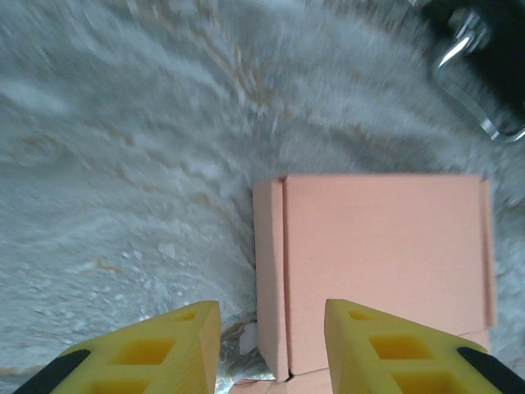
the salmon-orange thin cardboard paper box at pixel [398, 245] ahead of fingertips along the tool axis (cm)	9
lateral move to align with the salmon-orange thin cardboard paper box (cm; count left as positive)	-7
